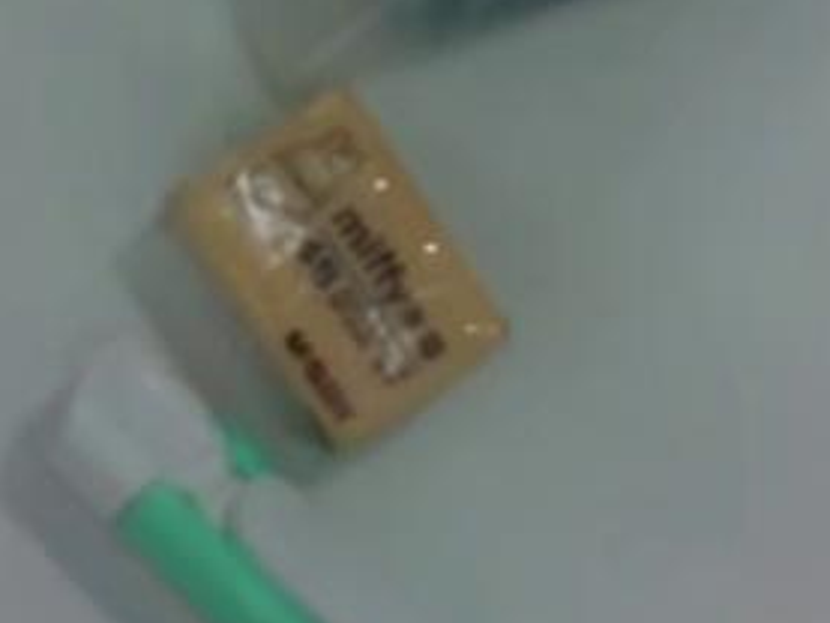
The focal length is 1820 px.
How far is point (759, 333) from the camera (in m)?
0.200
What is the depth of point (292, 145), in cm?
18.6
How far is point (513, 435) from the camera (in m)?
0.196
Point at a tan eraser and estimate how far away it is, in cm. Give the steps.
Position in the image: (319, 238)
Edge pixels: (255, 141), (428, 400)
Span in the image = √((428 - 255)² + (400 - 141)²) = 311 px
True span ≈ 3.1 cm
Distance from the camera = focal length · true span / span in the image = 1820 · 3.1 / 311 = 18.1 cm
